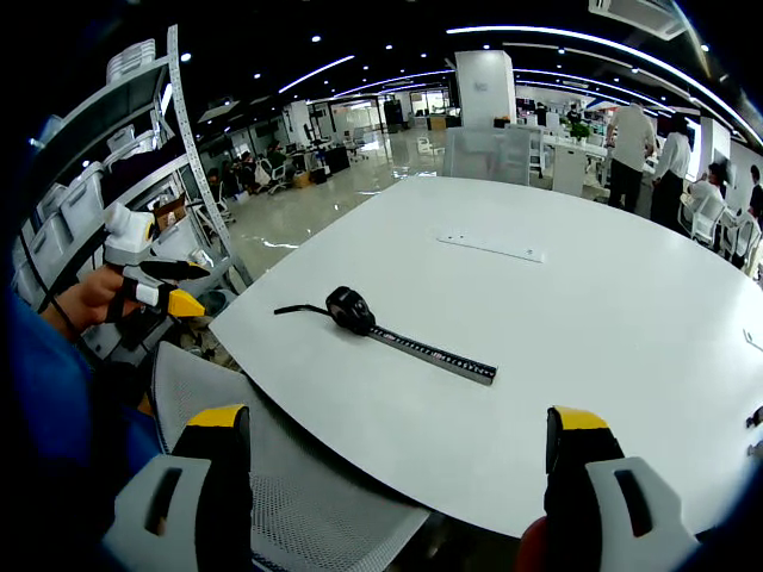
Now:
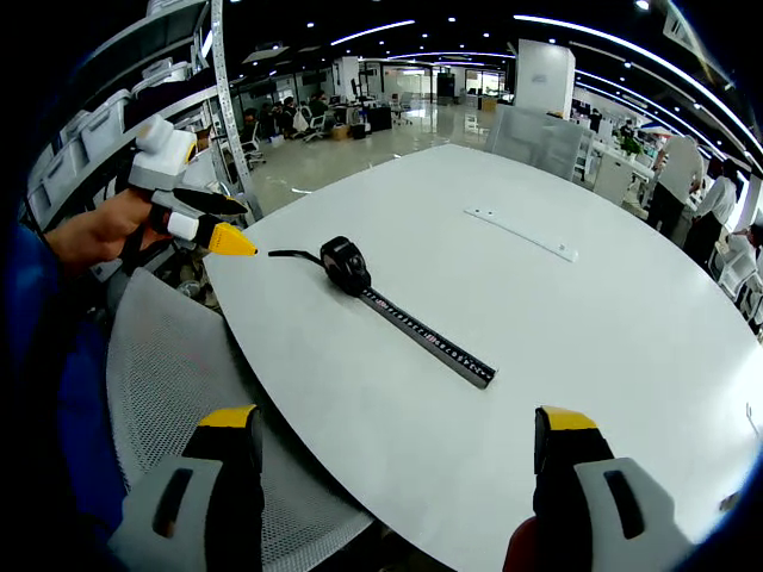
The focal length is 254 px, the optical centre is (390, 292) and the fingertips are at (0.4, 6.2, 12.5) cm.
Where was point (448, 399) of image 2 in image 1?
[463, 400]
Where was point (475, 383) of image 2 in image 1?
[481, 382]
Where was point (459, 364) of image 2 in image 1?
[465, 370]
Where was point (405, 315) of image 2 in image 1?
[411, 341]
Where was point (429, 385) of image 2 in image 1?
[444, 392]
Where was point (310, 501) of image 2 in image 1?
[371, 510]
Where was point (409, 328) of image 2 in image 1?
[417, 351]
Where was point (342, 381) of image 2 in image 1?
[371, 406]
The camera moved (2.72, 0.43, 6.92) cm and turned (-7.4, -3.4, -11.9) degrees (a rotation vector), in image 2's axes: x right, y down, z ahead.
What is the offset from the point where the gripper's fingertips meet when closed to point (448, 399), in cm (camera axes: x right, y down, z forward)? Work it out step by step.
Same point in image 1: (463, 400)
Lens distortion: too large to triangulate
Depth by eye ≈ 29.1 cm
Right of the camera ≈ 7.3 cm
Down from the camera ≈ 13.4 cm
From the fingertips = (right, down, depth) − fingertips = (7.3, 13.4, 29.1) − (0.4, 6.2, 12.5) = (6.9, 7.2, 16.6) cm
Between the fingers? no
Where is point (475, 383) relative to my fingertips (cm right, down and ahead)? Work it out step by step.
Same point in image 1: (481, 382)
Lens distortion: too large to triangulate
Depth by eye ≈ 29.8 cm
Right of the camera ≈ 10.9 cm
Down from the camera ≈ 11.6 cm
From the fingertips = (right, down, depth) − fingertips = (10.9, 11.6, 29.8) − (0.4, 6.2, 12.5) = (10.5, 5.4, 17.3) cm
Between the fingers? no
